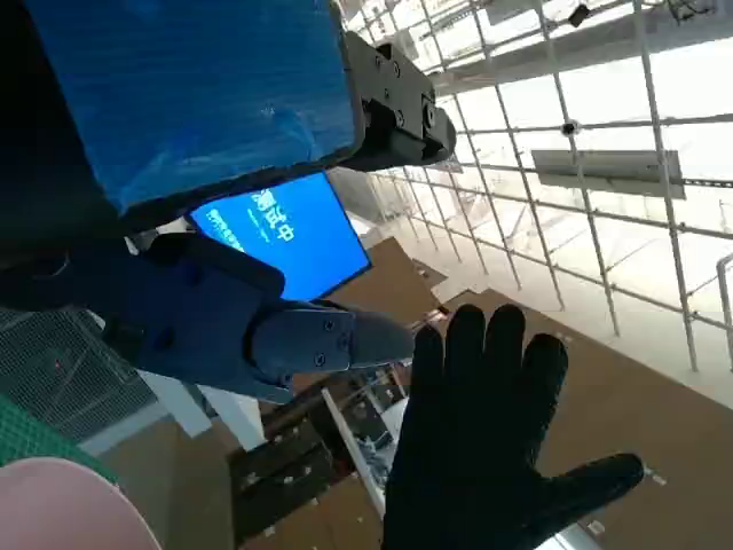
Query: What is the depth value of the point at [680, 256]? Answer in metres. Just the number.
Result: 2.82
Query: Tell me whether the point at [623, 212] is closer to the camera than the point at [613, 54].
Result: no
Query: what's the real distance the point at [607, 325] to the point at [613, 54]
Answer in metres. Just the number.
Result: 1.87
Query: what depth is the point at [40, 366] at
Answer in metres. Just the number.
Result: 1.17
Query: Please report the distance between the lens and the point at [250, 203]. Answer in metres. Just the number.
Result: 1.12
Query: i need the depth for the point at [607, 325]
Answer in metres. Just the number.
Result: 3.32
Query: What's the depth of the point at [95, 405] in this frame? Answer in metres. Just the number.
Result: 1.20
